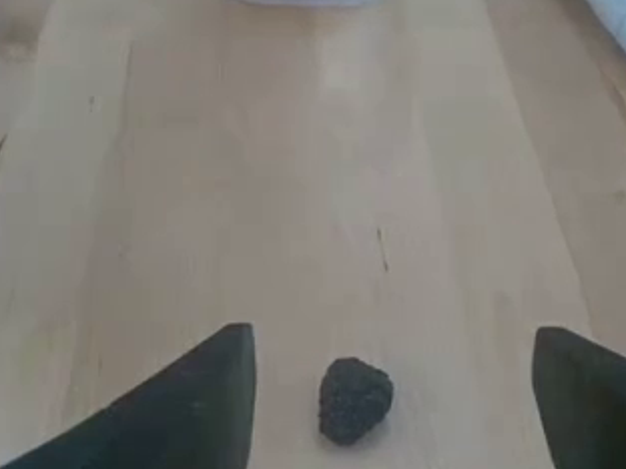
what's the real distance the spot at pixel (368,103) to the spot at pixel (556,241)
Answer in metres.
Roughly 0.109 metres.
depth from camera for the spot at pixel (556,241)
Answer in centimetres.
25.8 centimetres, roughly.
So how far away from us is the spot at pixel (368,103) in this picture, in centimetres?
Maybe 31.0 centimetres.
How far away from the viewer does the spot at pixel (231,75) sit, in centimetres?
Roughly 32.3 centimetres.
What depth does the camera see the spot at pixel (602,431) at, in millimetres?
Maybe 80 millimetres.
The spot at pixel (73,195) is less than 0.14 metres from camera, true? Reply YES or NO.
NO
